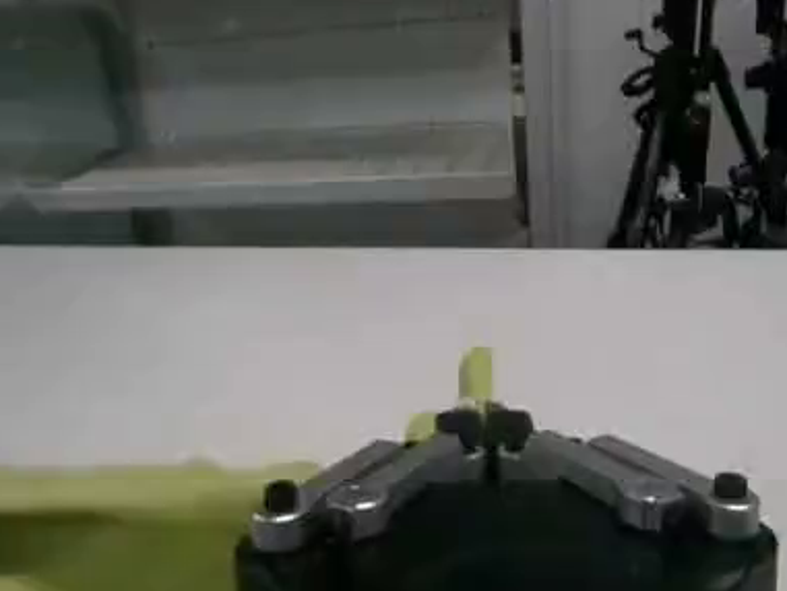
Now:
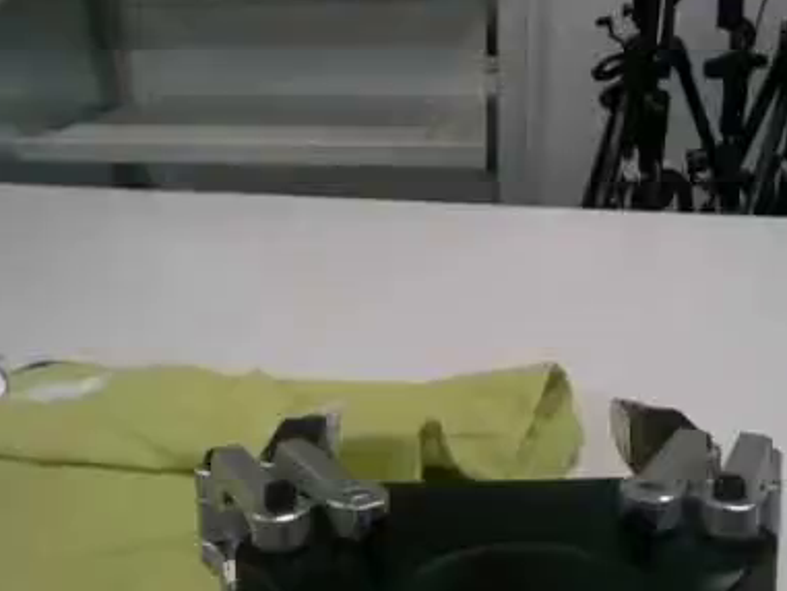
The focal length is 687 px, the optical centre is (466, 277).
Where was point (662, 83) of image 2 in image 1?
[699, 96]
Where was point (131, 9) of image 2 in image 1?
[143, 50]
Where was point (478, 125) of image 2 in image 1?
[504, 151]
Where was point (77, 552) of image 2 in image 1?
out of view
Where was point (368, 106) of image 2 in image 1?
[389, 136]
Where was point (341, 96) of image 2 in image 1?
[361, 126]
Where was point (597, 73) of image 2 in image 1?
[627, 88]
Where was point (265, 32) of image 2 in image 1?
[280, 65]
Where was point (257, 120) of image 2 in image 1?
[274, 157]
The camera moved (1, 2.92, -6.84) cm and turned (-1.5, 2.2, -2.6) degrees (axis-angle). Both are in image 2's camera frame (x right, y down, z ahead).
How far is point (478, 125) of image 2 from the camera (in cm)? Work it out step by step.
In image 1: (504, 151)
Lens distortion: small
With the camera's turn undone = (504, 151) rotated by (1.5, -2.2, 2.6) degrees = (484, 134)
Parallax in y = 134 - 125 = 9 px, too small to triangulate
Depth by eye: about 124.5 cm
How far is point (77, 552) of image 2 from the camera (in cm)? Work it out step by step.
In image 1: out of view, so can't triangulate
Depth by eye: about 27.3 cm
